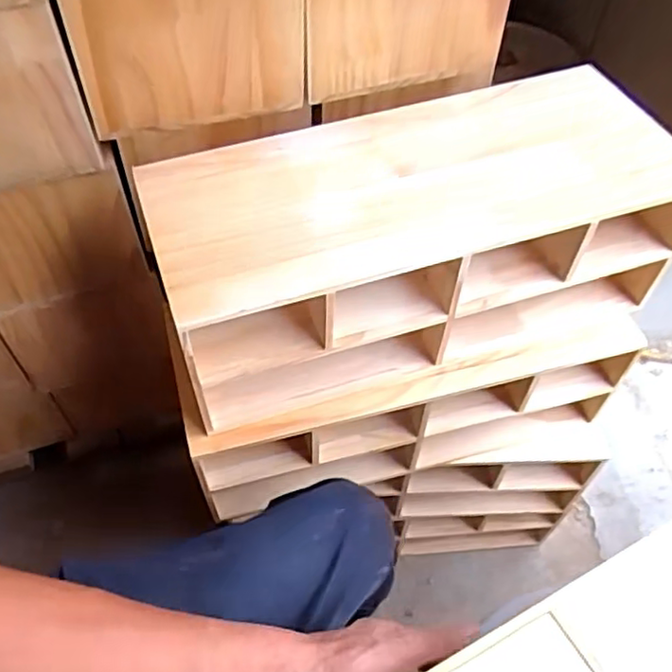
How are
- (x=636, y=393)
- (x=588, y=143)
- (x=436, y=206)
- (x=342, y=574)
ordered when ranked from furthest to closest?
(x=636, y=393) > (x=588, y=143) > (x=436, y=206) > (x=342, y=574)

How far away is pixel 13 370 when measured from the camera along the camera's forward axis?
0.784 meters

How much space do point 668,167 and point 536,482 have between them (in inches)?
15.89

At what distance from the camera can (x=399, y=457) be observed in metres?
0.719

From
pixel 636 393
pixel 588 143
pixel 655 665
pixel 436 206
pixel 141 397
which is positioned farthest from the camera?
pixel 636 393

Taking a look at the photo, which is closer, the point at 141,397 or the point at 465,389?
the point at 465,389

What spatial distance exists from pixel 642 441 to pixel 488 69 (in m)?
0.707

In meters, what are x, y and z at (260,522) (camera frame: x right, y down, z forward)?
(-0.062, 0.152, 0.505)

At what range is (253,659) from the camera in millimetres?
370

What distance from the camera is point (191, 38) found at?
54.2cm

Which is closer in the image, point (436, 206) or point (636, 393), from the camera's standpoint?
point (436, 206)

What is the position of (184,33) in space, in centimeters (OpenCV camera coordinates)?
(-12.8, -25.1, 53.7)

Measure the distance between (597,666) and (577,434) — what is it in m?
0.410

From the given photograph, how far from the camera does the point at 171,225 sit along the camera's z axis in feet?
1.685

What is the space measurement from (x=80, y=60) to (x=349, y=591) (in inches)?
19.31

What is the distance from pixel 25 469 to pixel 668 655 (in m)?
0.895

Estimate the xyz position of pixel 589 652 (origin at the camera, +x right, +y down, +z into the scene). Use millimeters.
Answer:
(151, 190, 379)

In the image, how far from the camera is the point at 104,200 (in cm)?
63.7

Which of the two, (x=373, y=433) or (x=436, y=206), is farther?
(x=373, y=433)

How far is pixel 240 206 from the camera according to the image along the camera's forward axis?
0.529m

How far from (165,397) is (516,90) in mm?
589

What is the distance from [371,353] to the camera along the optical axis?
62.4 centimetres

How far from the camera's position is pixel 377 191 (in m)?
0.542
